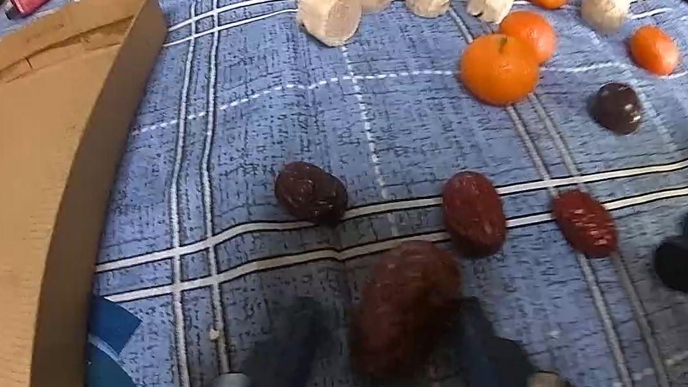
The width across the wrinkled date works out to 1.1 inches.
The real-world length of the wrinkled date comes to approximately 1.7 inches.
